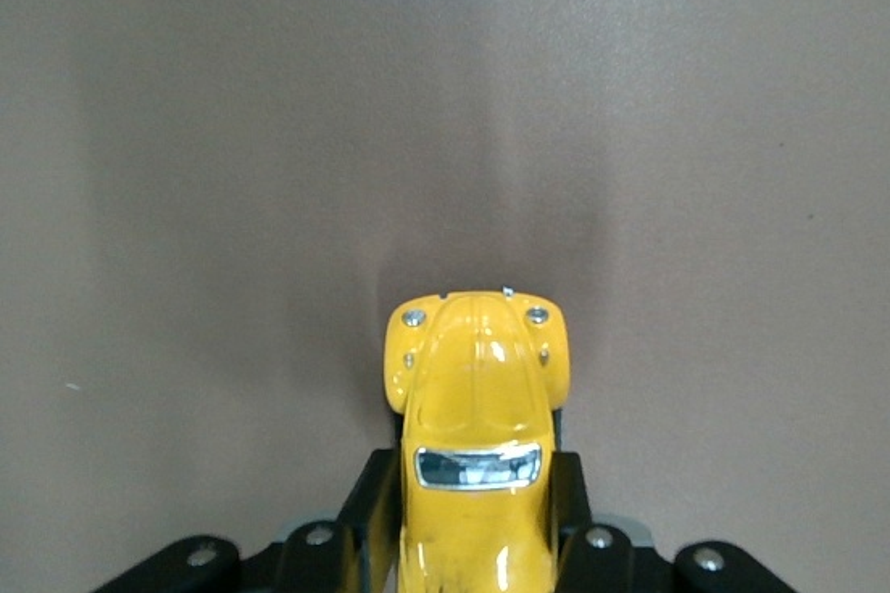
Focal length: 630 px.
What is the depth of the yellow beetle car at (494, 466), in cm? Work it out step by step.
Physical size ≈ 3.4 cm
Endpoints: (402, 466), (548, 466)
Size in pixels = 548 - 402 = 146 px
Distance = focal length * physical size / size in pixels = 630 * 3.4 / 146 = 14.7 cm
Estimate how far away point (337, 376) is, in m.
0.174
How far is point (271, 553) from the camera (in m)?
0.121
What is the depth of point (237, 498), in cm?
17.6
